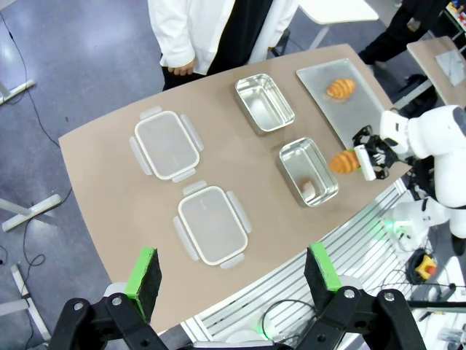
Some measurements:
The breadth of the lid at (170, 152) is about 13 cm.
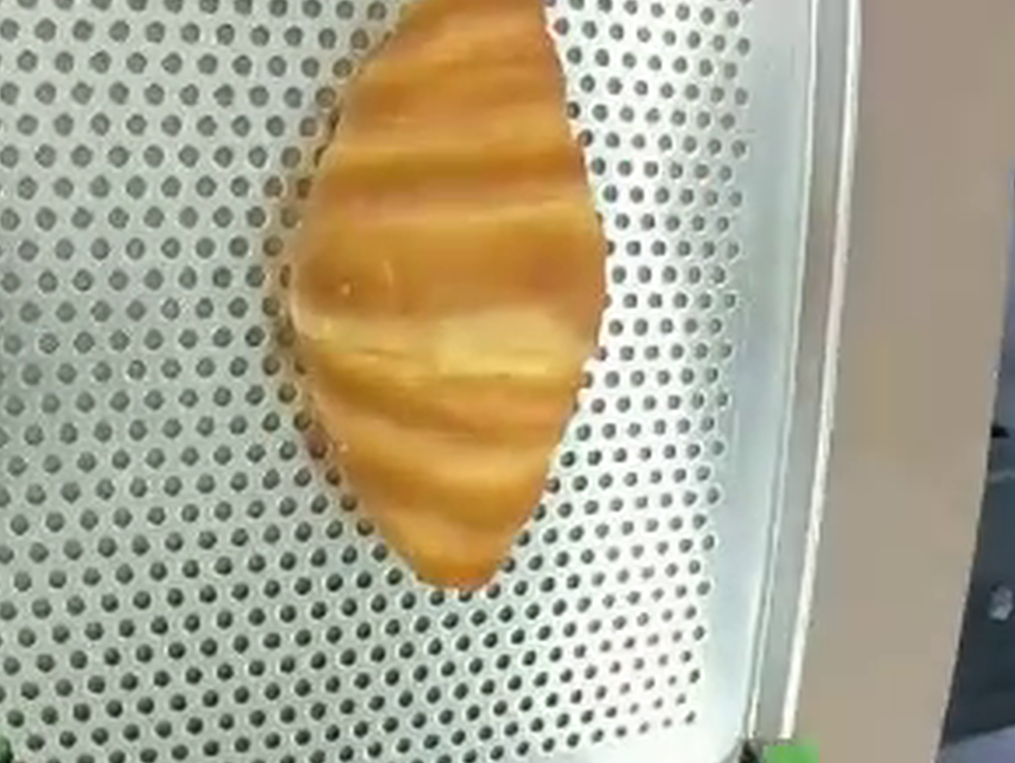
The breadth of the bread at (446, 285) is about 7 cm.
